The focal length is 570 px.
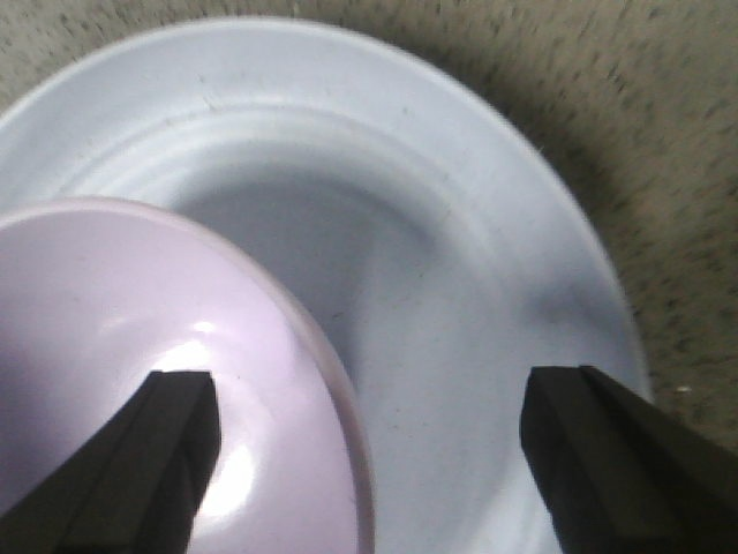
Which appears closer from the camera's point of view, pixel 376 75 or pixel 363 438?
pixel 363 438

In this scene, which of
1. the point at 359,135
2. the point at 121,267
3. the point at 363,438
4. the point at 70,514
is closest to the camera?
the point at 70,514

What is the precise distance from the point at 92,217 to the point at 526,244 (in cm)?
11.1

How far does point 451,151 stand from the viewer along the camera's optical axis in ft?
0.541

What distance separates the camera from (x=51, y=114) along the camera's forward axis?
0.590 ft

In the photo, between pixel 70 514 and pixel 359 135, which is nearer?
pixel 70 514

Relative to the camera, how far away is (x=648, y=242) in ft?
0.547

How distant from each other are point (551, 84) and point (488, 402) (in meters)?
0.098

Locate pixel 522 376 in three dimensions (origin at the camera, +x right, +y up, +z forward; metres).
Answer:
(0.043, -0.033, 0.160)

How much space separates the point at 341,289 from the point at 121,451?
0.093m

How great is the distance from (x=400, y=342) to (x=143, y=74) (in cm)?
11.5

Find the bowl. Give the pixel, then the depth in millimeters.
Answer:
(140, 347), 173 millimeters

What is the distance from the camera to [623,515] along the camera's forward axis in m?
0.073

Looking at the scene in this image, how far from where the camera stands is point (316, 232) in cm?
18.0

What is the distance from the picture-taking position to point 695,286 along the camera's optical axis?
16.3cm

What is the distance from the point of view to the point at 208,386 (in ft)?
0.351

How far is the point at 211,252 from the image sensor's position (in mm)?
139

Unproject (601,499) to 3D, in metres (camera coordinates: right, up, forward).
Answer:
(0.031, -0.032, 0.077)

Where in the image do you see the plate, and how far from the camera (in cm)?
(461,290), 16.8 cm
